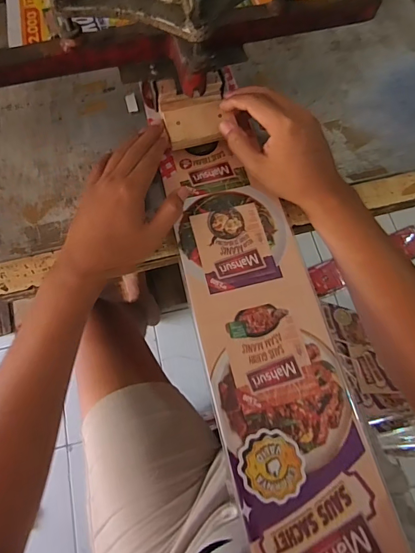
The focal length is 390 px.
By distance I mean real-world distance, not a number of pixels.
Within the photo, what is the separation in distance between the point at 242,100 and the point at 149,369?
460 millimetres

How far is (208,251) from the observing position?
418 millimetres

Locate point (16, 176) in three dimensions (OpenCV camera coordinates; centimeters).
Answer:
(-22.2, -11.7, 42.5)

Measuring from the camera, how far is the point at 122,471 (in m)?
0.585

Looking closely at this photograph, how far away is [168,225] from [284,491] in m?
0.248

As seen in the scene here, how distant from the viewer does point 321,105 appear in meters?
0.481

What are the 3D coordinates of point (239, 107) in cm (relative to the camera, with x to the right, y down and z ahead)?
(3.5, -18.3, 39.7)

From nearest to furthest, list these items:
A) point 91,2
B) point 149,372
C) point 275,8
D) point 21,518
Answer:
1. point 91,2
2. point 21,518
3. point 275,8
4. point 149,372

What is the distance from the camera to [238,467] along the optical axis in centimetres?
37.4

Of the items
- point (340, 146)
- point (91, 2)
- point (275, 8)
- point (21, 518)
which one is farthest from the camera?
point (340, 146)

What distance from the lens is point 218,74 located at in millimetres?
435

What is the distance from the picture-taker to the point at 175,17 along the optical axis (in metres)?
0.328

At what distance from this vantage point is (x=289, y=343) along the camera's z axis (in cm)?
40.2

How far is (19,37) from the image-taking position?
1.564 ft

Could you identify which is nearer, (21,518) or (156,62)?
(21,518)

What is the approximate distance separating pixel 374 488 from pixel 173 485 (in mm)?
283

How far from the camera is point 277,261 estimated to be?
0.422 metres

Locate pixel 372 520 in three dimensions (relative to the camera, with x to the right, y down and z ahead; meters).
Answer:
(0.133, 0.194, 0.376)

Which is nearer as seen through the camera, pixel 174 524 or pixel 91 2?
pixel 91 2

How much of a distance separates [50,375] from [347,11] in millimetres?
526

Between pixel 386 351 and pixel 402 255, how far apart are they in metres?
0.101

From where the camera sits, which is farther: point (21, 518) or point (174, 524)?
point (174, 524)

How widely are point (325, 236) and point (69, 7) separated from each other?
347mm
